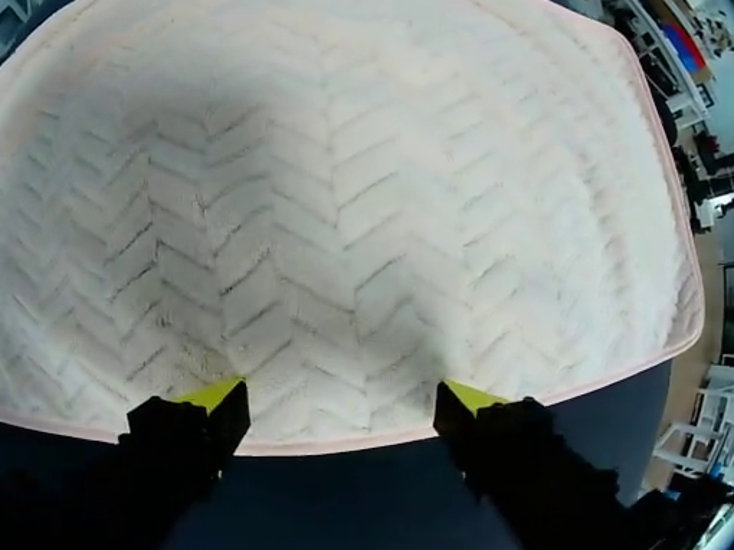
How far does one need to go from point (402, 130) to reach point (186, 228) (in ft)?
0.327

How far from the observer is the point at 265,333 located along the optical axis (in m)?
0.106

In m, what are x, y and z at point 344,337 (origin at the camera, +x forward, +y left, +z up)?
(0.111, 0.008, -0.023)

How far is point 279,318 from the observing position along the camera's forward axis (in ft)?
0.352

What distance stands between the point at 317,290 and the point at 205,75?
0.120 m

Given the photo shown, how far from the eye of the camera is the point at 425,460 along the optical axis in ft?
0.384

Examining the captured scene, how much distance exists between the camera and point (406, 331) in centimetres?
11.6

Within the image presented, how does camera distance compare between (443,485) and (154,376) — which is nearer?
(154,376)

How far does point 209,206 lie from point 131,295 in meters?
0.050

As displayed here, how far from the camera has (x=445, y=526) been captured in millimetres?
117

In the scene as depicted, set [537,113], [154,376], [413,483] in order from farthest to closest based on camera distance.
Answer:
[537,113] > [413,483] > [154,376]

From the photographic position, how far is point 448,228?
0.402 feet

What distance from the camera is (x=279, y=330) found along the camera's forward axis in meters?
0.107

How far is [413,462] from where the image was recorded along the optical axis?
116 mm

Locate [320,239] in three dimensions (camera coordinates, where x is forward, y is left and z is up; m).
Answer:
(0.112, 0.017, 0.013)

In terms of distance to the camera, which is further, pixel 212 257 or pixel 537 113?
pixel 537 113

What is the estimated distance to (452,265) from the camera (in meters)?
0.121

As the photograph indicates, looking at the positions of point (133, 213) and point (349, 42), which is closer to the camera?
point (133, 213)

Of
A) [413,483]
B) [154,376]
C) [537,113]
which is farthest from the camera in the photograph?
[537,113]

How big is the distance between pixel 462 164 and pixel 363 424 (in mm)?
119

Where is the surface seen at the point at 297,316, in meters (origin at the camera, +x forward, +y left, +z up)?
(0.108, 0.025, -0.015)

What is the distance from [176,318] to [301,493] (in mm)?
92

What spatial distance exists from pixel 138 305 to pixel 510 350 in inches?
6.31
